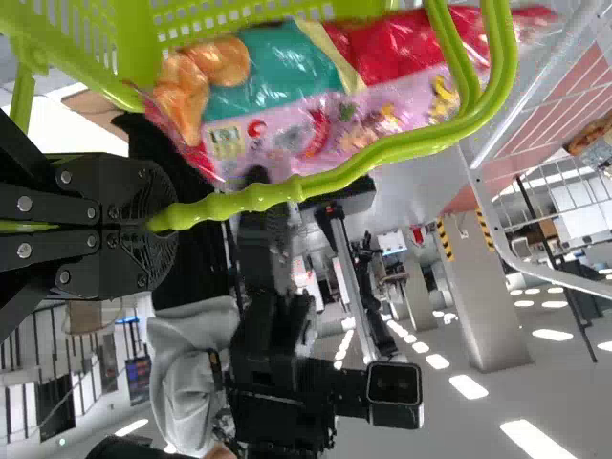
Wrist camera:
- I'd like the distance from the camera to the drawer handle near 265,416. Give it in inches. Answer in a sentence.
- I can't find the drawer handle in this picture.
